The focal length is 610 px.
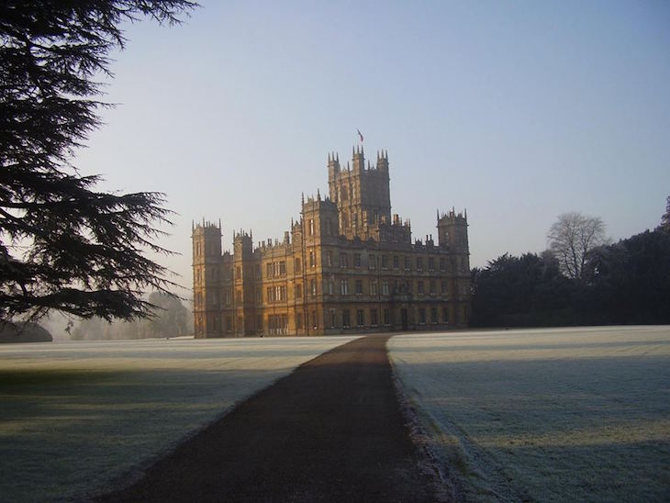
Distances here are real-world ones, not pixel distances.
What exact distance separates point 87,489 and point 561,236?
75.4 meters

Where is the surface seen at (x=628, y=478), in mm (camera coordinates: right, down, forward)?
(3114, 2413, 6488)

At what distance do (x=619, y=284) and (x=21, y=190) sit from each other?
62.2 metres

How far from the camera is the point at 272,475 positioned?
23.2 feet

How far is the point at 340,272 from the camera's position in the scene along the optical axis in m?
64.0

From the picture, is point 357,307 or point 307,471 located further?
point 357,307

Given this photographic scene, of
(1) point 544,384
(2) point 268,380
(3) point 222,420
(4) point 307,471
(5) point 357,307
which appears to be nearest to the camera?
(4) point 307,471

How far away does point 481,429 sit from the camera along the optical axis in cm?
927

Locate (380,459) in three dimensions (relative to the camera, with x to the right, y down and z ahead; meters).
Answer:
(0.58, 2.63, 7.74)

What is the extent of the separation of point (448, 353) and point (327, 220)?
127 ft

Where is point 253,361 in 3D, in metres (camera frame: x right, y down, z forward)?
(-3.32, 4.48, 24.97)

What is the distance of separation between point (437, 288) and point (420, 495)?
68216 millimetres

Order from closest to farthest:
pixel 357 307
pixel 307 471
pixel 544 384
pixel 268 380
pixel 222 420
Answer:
pixel 307 471
pixel 222 420
pixel 544 384
pixel 268 380
pixel 357 307

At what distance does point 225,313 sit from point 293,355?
48815mm

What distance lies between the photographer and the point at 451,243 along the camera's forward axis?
251 feet

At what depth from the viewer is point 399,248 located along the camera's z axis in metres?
70.6

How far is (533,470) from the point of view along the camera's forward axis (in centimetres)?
693

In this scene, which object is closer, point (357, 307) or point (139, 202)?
point (139, 202)

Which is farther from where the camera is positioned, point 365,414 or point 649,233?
point 649,233

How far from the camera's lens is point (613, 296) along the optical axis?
6588cm

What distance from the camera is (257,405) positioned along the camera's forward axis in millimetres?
12406

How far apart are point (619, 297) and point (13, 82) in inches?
2512

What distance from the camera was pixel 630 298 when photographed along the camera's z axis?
2576 inches
